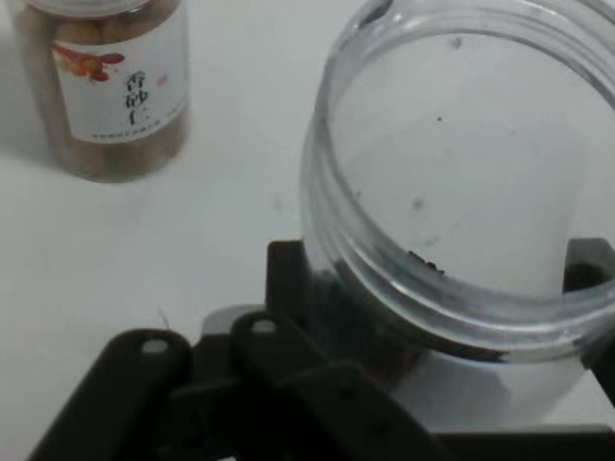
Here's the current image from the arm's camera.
Is the gap between the camera and pixel <136, 239> smaller than 650 millimeters?
Answer: Yep
how far away is pixel <277, 265> from the camera in this shot
Give it in millimeters.
Answer: The depth is 176 millimeters.
quick check: pixel <209, 413> or pixel <192, 263> closer to cam?
Answer: It's pixel <209, 413>.
distance from camera to pixel <174, 195>, in millimeters?
Answer: Around 382 millimeters.
distance camera pixel <168, 351>
Give it in millimeters.
Answer: Roughly 138 millimeters from the viewpoint.
